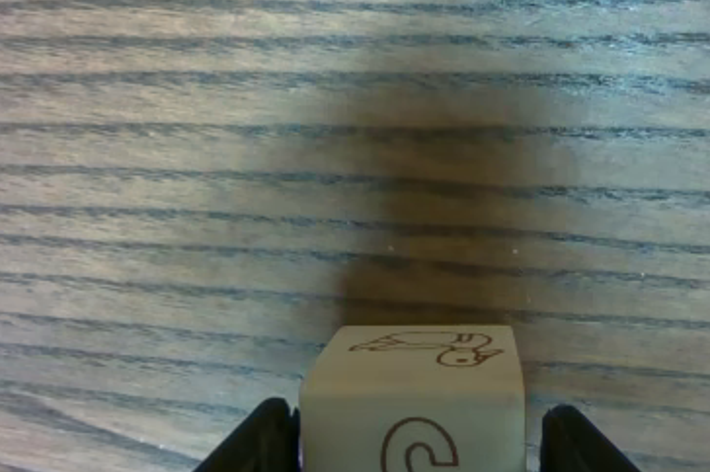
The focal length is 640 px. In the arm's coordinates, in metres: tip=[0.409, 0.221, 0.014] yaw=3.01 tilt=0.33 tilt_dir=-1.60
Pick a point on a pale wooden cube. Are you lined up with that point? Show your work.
Pale wooden cube: at (412, 451)
Spot straight below the gripper: (433, 436)
Gap right in the picture ~ -0.002 m
Gap up in the picture ~ 0.005 m (as if seen from straight overhead; perspective puts the point's pixel below the landing spot)
Picture right, in the arm's axes = (cos(yaw), sin(yaw)) = (cos(3.01), sin(3.01)) = (-0.991, 0.131)
Picture up, in the arm's axes = (-sin(yaw), cos(yaw)) = (-0.131, -0.991)
Move = gap right * picture right + gap up * picture up = -0.002 * (-0.991, 0.131) + 0.005 * (-0.131, -0.991) = (0.001, -0.005) m
New position = tip + move = (0.409, 0.221) + (0.001, -0.005) = (0.410, 0.216) m
Length of the move = sqrt(0.001**2 + (-0.005)**2) = 0.005 m
Lined up (within 0.02 m)? 0.005 < 0.02, so yes
